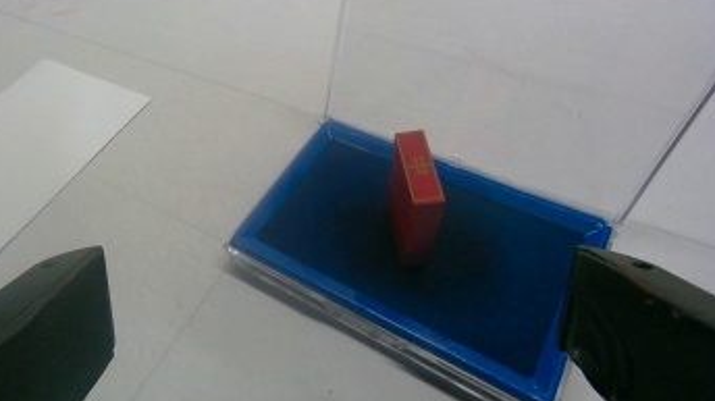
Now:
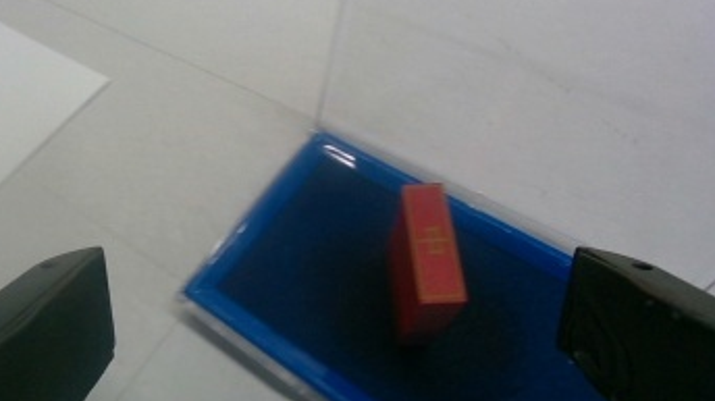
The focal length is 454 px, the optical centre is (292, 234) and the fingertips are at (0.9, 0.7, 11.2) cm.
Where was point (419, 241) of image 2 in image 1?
[409, 167]
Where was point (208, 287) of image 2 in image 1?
[250, 237]
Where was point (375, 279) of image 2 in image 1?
[380, 222]
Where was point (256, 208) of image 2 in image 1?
[281, 179]
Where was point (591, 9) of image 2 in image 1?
[537, 22]
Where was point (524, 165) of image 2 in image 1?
[493, 138]
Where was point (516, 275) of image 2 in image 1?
[489, 211]
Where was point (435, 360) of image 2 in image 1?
[432, 276]
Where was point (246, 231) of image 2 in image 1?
[276, 195]
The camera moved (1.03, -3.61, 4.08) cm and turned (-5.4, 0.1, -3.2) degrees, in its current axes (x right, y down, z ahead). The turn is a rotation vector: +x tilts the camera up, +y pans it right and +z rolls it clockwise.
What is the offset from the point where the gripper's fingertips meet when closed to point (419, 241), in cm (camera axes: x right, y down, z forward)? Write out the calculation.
In image 1: (409, 167)
Lens distortion: small
Without the rotation = (409, 167) rotated by (5.4, -0.1, 3.2) degrees = (415, 129)
Shift in y = 129 − 241 = -112 px
Pixels from centre = 129 − 234 = -105 px
Depth = (focal length × move down − pixels from centre × move ahead) ÷ shift = (454 × (-3.61) − (-105) × 4.08) ÷ (-112) = (-1638.94 − (-428.4)) ÷ (-112) = -1210.54 ÷ (-112) = 10.8 cm
Right of the camera = (x − centre x) × depth ÷ focal length = (419 − 292) × 10.8 ÷ 454 = 3.0 cm
Down from the camera = (y − centre y) × depth ÷ focal length = (241 − 234) × 10.8 ÷ 454 = 0.2 cm
From the fingertips = (right, down, depth) − fingertips = (3.0, 0.2, 10.8) − (0.9, 0.7, 11.2) = (2.1, -0.5, -0.4) cm
If I closed now, would that point be between the fingertips? maybe
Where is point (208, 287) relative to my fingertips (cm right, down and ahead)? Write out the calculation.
In image 1: (250, 237)
Lens distortion: small
Without the rotation = (250, 237) rotated by (5.4, -0.1, 3.2) degrees = (250, 192)
Shift in y = 192 − 287 = -95 px
Pixels from centre = 192 − 234 = -42 px
Depth = (focal length × move down − pixels from centre × move ahead) ÷ shift = (454 × (-3.61) − (-42) × 4.08) ÷ (-95) = (-1638.94 − (-171.36)) ÷ (-95) = -1467.58 ÷ (-95) = 15.4 cm
Right of the camera = (x − centre x) × depth ÷ focal length = (208 − 292) × 15.4 ÷ 454 = -2.8 cm
Down from the camera = (y − centre y) × depth ÷ focal length = (287 − 234) × 15.4 ÷ 454 = 1.8 cm
From the fingertips = (right, down, depth) − fingertips = (-2.8, 1.8, 15.4) − (0.9, 0.7, 11.2) = (-3.7, 1.1, 4.2) cm
If I closed now, would that point be between the fingertips? no
